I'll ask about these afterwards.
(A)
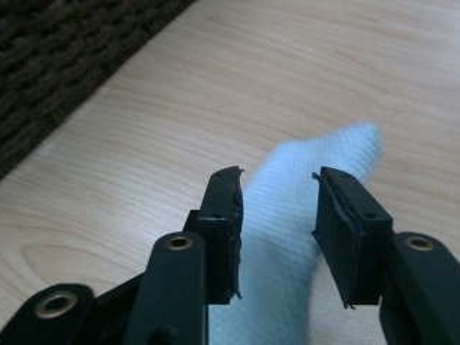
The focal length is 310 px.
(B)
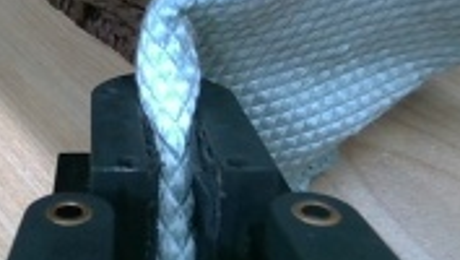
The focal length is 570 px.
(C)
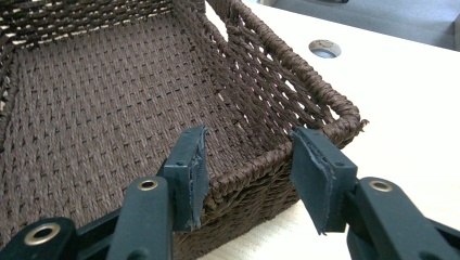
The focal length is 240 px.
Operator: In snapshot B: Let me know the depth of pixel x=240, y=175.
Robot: I'd say 7.6 cm.
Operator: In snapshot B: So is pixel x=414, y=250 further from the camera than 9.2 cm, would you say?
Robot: Yes.
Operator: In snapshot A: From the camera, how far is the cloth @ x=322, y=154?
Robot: Estimated at 18.1 cm.
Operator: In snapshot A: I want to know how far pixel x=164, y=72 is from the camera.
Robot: Somewhere near 23.9 cm.
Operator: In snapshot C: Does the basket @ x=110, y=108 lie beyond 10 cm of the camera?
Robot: Yes.
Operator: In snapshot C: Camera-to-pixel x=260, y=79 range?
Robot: The depth is 21.6 cm.
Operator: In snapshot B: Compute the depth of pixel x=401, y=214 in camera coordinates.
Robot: Close to 14.7 cm.
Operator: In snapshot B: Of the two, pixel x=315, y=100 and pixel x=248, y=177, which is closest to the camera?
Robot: Pixel x=248, y=177, by the look of it.
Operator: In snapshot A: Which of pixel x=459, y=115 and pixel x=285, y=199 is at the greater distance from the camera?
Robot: The more distant is pixel x=459, y=115.
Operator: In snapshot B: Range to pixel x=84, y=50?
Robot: 16.9 cm, roughly.
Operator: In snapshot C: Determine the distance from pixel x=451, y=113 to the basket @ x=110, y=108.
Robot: About 40.8 cm.
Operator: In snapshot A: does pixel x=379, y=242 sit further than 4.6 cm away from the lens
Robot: Yes.
